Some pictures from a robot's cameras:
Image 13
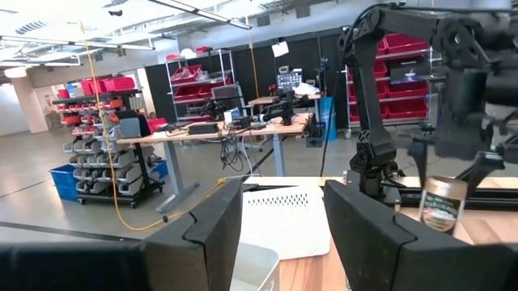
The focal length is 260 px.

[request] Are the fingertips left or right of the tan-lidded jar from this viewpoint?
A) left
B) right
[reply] A) left
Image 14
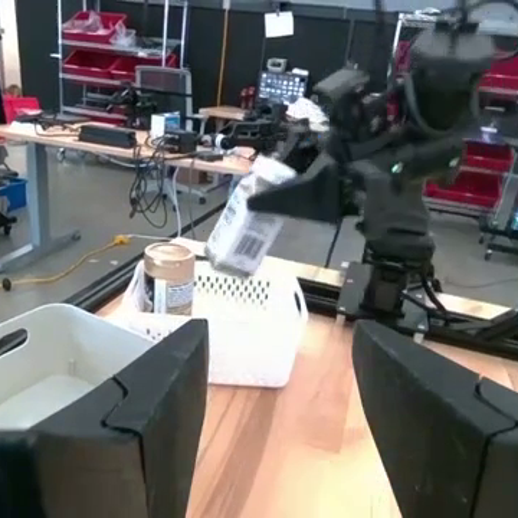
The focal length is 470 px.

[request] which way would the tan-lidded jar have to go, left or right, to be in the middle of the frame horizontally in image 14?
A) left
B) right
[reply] B) right
